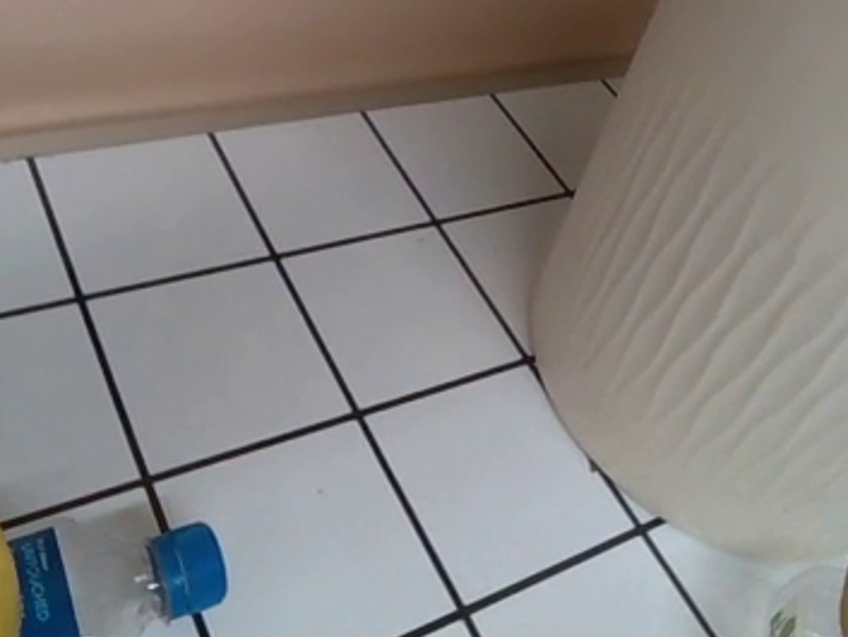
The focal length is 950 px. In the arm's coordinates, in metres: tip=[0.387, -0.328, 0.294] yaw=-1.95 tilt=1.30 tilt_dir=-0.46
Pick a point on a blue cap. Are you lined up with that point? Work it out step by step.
Blue cap: pixel (190, 570)
Spot straight below the gripper: below the image
Gap right in the image: about -0.016 m
Gap up in the image: about 0.115 m
Image right, in the arm's axes = (cos(yaw), sin(yaw)) = (cos(-1.95), sin(-1.95)) = (-0.370, -0.929)
Image up, in the arm's axes = (-sin(yaw), cos(yaw)) = (0.929, -0.370)
Move = gap right * image right + gap up * image up = -0.016 * (-0.370, -0.929) + 0.115 * (0.929, -0.370) = (0.113, -0.028) m
Goal = tip + move = (0.387, -0.328) + (0.113, -0.028) = (0.500, -0.356) m
Distance to move = sqrt(0.113^2 + (-0.028)^2) = 0.116 m
Lined up (within 0.02 m)? 0.116 >= 0.02, so no
